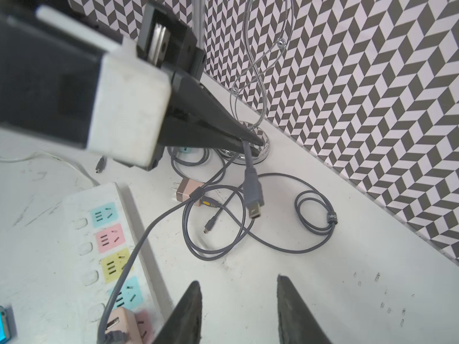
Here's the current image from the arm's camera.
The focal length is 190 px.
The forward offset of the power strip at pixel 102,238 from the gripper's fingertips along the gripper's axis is 16 cm.
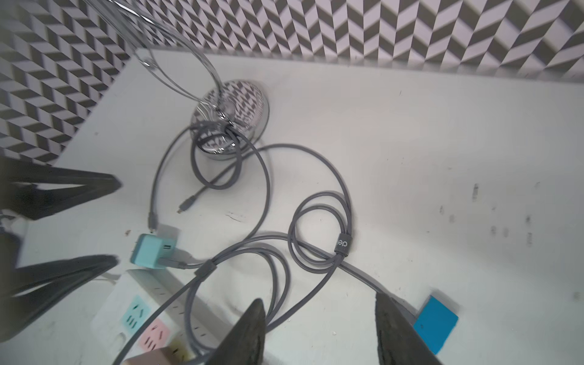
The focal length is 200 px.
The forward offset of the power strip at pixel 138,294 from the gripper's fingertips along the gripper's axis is 11 cm.
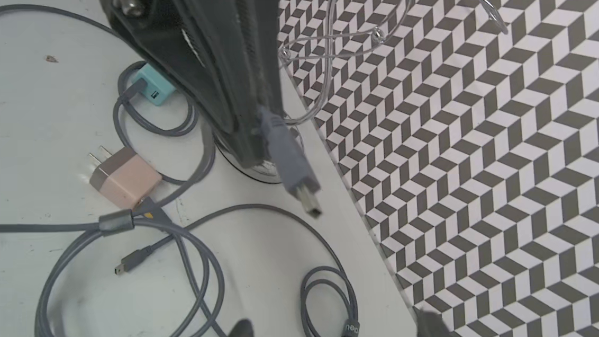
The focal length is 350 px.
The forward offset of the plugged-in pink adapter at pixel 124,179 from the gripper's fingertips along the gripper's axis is 23 cm.
